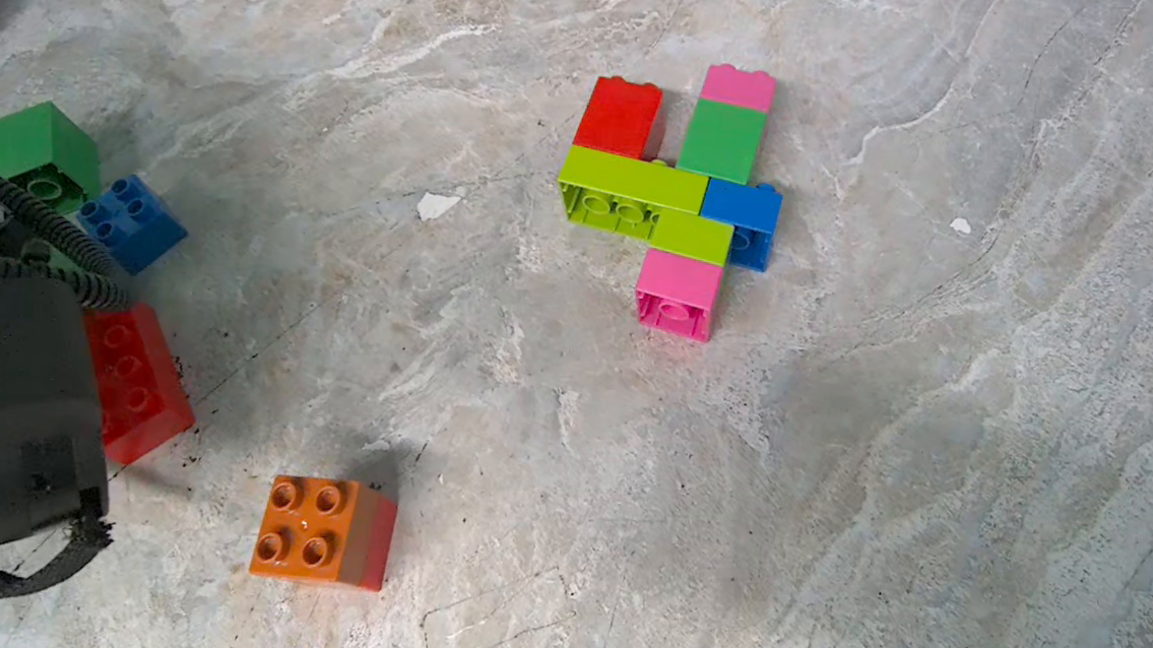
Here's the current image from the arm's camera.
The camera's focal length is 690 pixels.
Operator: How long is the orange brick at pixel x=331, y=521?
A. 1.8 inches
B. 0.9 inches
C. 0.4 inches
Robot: A
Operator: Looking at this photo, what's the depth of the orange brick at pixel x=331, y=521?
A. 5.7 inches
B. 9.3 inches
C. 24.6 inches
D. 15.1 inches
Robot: B
